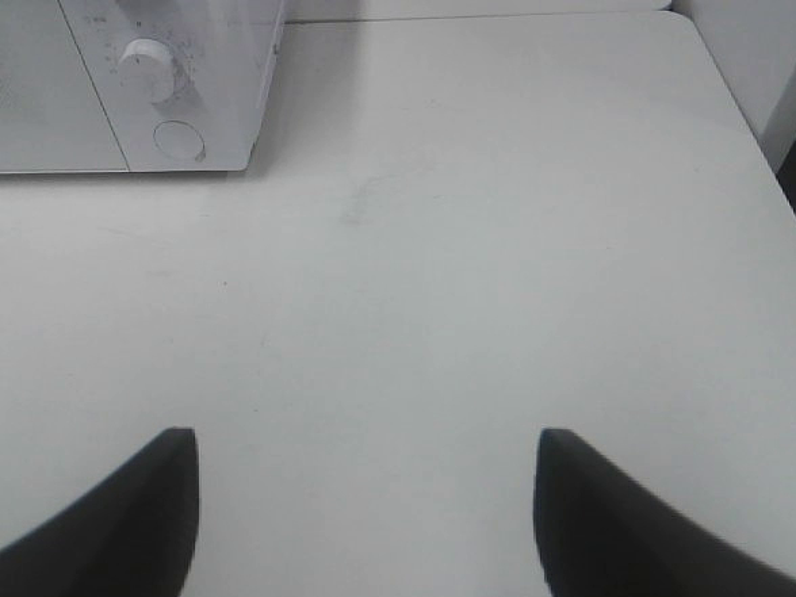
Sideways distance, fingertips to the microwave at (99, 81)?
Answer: Left by 175 mm.
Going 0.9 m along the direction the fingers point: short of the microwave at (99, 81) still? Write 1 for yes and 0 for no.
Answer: 0
